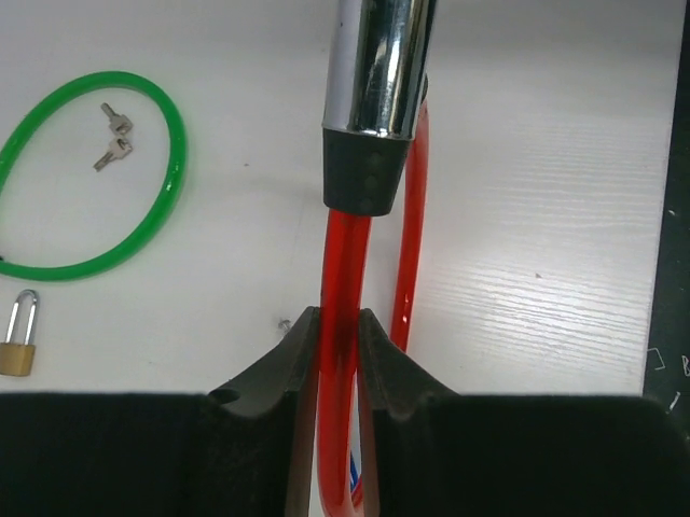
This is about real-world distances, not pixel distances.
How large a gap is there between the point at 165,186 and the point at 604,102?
1.076 feet

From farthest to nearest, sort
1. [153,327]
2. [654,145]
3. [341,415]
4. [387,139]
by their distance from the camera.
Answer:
[153,327] → [654,145] → [341,415] → [387,139]

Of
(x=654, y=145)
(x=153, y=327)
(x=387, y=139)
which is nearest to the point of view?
(x=387, y=139)

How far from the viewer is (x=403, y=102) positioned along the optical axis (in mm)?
104

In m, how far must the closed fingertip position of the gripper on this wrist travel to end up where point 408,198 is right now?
0.164

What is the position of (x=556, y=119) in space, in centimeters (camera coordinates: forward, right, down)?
(28.4, 14.3, -10.0)

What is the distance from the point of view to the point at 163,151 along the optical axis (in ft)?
1.168

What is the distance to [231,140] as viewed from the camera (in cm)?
34.1

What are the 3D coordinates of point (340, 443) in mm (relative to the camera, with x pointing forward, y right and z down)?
(146, -3, 62)

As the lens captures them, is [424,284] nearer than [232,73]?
Yes

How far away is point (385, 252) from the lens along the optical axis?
0.979 feet

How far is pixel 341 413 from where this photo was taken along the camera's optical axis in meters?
0.141

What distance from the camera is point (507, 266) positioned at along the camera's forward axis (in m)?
0.278

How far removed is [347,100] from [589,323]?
9.21 inches

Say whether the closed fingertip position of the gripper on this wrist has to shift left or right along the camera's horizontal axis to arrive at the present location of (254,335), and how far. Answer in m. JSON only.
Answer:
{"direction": "left", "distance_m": 0.066}

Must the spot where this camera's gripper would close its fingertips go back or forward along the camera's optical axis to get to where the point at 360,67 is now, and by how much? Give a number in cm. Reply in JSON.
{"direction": "back", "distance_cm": 4.9}

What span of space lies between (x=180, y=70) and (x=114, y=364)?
0.257 meters

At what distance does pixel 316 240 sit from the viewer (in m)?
0.312

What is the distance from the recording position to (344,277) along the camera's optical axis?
0.410 ft

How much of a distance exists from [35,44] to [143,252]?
0.259 meters

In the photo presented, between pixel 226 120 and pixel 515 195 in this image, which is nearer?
pixel 515 195

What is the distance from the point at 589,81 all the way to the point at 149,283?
0.361 meters

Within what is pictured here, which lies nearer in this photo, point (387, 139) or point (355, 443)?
point (387, 139)

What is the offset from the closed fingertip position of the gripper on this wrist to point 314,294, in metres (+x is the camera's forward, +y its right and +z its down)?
(0.157, -0.021, 0.003)

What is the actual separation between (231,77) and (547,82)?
9.72 inches

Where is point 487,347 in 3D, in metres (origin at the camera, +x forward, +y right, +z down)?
(0.274, 0.092, 0.054)

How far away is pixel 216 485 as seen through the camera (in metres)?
0.040
